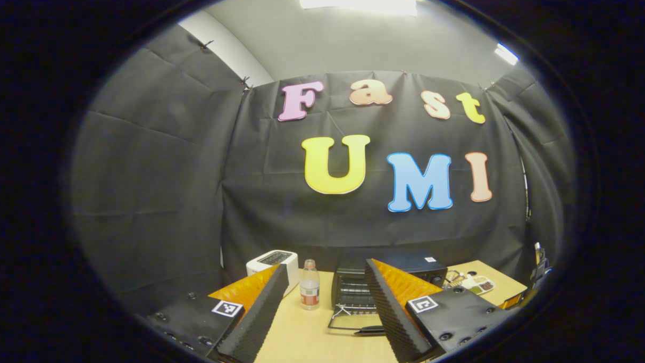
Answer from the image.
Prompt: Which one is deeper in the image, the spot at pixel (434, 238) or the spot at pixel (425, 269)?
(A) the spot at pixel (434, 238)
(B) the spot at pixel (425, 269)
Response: A

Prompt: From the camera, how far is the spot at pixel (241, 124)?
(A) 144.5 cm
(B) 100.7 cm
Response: B

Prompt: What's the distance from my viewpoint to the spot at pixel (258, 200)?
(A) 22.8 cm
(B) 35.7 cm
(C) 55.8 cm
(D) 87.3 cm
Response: D

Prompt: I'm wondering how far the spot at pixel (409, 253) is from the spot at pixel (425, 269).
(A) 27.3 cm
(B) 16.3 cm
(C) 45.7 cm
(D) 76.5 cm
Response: B

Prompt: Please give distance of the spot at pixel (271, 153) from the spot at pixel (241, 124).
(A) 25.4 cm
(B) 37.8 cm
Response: B

